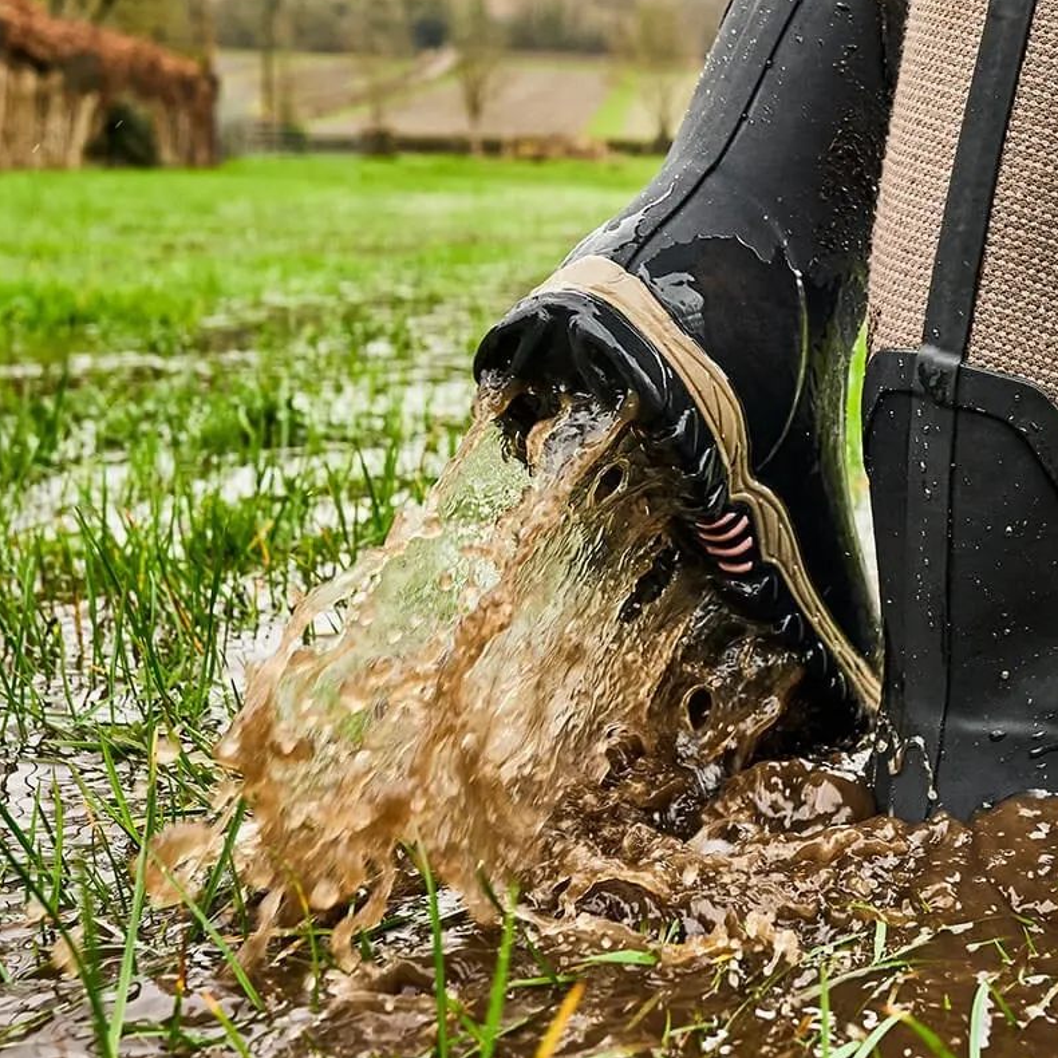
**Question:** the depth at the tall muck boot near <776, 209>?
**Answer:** roughly 1018 mm

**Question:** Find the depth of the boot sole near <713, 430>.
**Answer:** roughly 959 mm

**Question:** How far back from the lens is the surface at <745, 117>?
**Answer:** roughly 1027 mm

